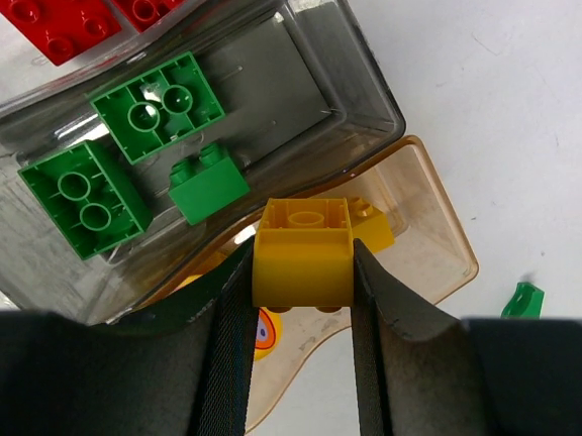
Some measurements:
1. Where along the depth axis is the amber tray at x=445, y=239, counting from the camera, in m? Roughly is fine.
Around 0.19 m.
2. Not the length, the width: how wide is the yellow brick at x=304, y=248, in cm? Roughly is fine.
Somewhere near 3 cm.
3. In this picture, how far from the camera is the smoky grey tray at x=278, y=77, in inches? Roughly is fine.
Around 8 in.
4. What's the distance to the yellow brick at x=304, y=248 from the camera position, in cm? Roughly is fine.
Roughly 12 cm.
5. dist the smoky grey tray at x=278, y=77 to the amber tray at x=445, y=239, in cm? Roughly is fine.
Looks like 12 cm.
